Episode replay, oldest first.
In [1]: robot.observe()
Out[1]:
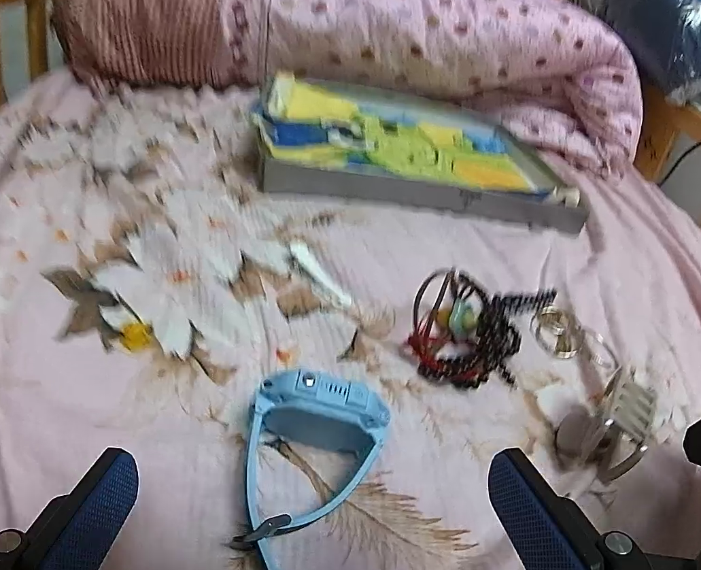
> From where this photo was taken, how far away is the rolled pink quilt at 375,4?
Approximately 44.9 centimeters.
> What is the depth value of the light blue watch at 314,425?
Approximately 15.9 centimeters.
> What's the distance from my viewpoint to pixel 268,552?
Approximately 11.9 centimeters.
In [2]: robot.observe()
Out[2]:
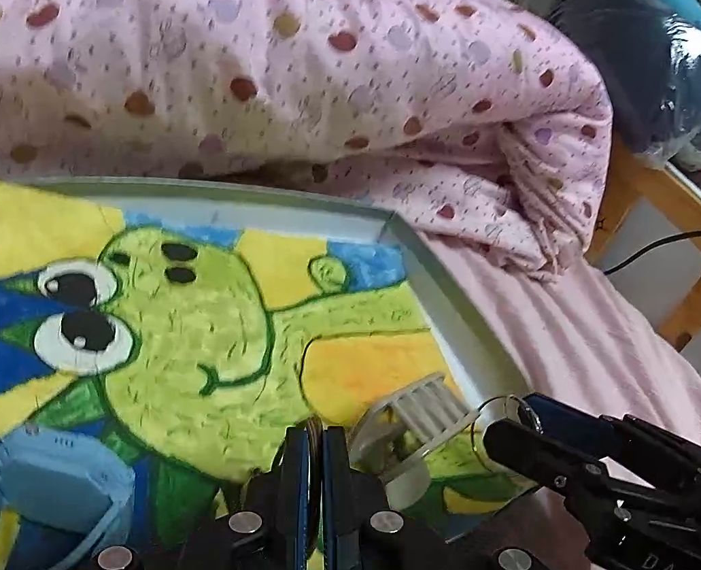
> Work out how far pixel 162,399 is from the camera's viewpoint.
Approximately 17.5 centimeters.
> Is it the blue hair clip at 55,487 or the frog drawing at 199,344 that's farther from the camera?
The frog drawing.
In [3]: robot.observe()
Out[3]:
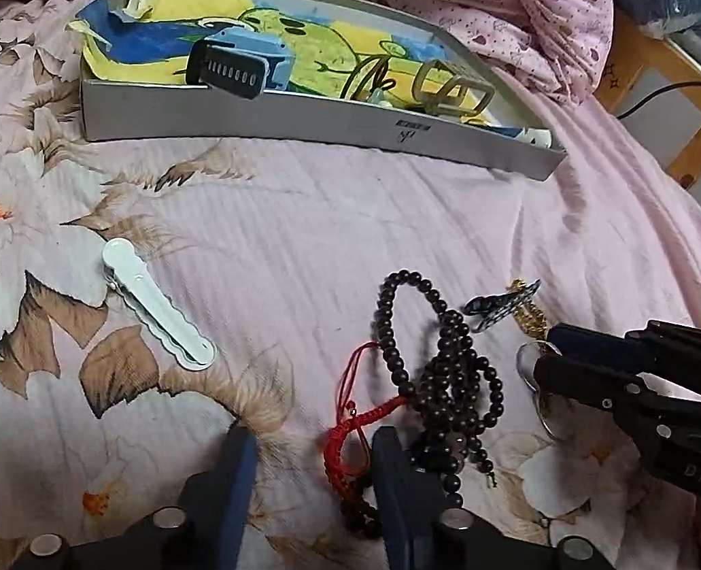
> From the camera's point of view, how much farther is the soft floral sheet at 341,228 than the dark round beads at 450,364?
Approximately 2.8 centimeters.
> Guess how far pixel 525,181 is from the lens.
Approximately 29.8 centimeters.
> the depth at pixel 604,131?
Approximately 49.0 centimeters.
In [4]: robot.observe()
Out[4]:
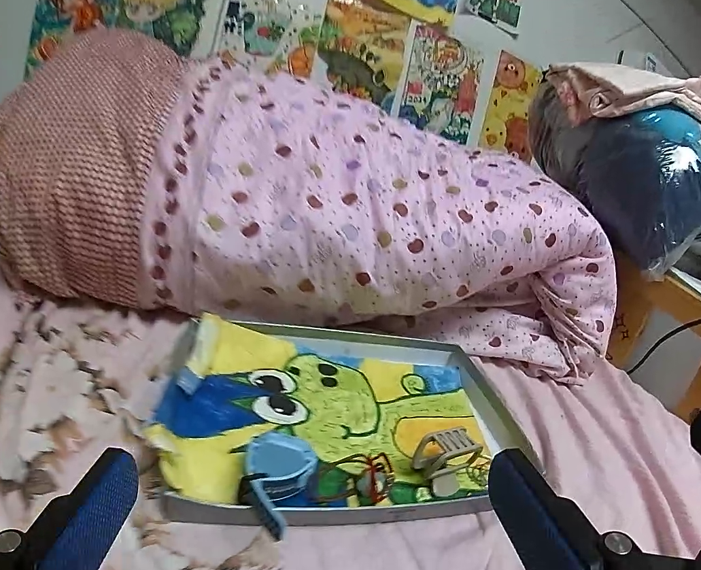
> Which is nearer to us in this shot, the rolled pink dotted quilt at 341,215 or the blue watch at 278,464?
The blue watch.
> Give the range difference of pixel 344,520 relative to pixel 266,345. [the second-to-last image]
Approximately -2.9 centimeters.
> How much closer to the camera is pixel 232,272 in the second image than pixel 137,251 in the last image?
16.0 centimeters.
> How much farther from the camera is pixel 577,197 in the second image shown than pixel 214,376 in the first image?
22.5 centimeters.
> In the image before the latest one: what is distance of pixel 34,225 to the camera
Approximately 13.0 centimeters.
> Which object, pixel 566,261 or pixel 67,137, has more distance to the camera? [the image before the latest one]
Pixel 566,261.
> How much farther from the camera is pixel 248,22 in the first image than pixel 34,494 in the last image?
22.6 centimeters.
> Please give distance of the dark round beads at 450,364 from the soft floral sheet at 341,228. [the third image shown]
Approximately 7.6 centimeters.
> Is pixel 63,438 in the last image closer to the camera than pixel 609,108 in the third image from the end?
Yes.
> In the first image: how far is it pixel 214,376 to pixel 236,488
Approximately 5.8 centimeters.
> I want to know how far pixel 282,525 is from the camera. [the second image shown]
Approximately 6.8 centimeters.
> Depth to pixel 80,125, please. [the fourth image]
Approximately 40.7 centimeters.
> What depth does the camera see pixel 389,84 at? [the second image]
Approximately 26.7 centimeters.
